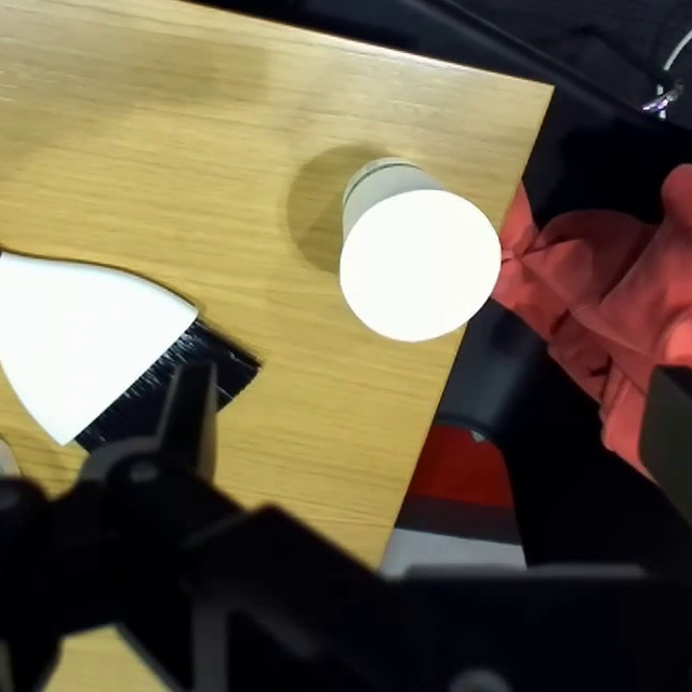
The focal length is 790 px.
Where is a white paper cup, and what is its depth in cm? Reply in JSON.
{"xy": [418, 252], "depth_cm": 43.6}
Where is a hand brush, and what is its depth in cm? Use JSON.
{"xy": [96, 331], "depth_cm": 53.2}
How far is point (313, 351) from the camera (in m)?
0.578
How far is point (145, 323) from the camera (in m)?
0.531
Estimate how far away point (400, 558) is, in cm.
165.1
